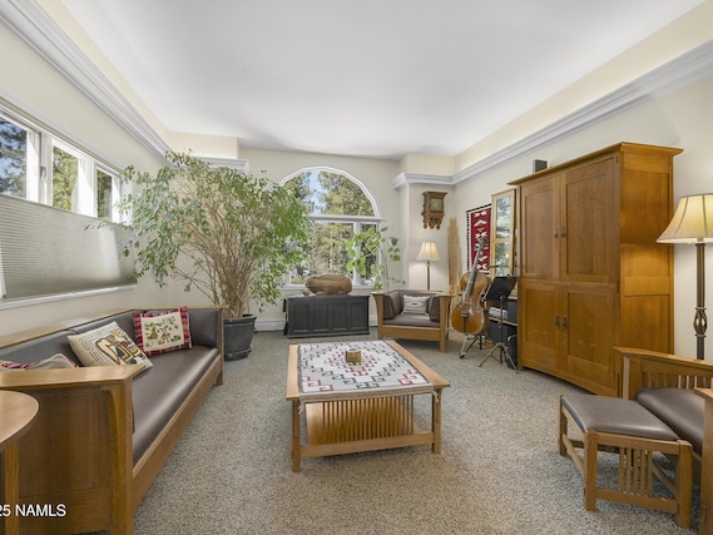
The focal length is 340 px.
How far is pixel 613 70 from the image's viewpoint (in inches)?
119

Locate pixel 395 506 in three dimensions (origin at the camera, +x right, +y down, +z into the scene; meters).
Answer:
(0.18, 1.11, 1.56)

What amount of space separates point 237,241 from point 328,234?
7.19 feet

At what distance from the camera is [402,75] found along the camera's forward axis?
3.40m

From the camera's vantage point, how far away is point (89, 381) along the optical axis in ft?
4.03

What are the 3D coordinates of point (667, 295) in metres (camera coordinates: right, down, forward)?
(2.43, 0.22, 2.58)

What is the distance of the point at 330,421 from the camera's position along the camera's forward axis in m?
2.05

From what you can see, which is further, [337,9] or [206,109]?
[206,109]

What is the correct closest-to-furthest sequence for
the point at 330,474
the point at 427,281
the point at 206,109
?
the point at 330,474 → the point at 206,109 → the point at 427,281

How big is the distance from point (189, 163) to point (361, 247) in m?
3.02

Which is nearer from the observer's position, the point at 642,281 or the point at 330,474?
the point at 330,474

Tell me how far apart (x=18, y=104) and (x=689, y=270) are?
4.61 meters

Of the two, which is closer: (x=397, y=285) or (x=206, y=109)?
(x=206, y=109)

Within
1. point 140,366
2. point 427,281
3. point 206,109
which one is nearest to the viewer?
point 140,366

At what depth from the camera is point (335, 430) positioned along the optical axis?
6.57 feet

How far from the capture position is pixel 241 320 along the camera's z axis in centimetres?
390

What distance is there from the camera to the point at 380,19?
8.56ft

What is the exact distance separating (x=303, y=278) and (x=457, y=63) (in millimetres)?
3875

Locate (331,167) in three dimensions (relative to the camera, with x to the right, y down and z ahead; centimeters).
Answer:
(-41, -171, 577)

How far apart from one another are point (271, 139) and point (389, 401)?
421cm

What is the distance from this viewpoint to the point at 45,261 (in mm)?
2300

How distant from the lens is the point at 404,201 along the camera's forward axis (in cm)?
588

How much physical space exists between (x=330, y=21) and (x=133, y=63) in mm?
2015
